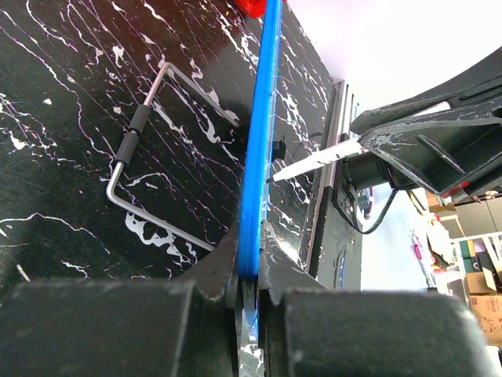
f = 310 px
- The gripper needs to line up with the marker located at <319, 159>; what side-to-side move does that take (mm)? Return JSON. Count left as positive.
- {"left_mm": -48}
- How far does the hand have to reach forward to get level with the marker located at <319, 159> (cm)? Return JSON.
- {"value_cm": 7.1}
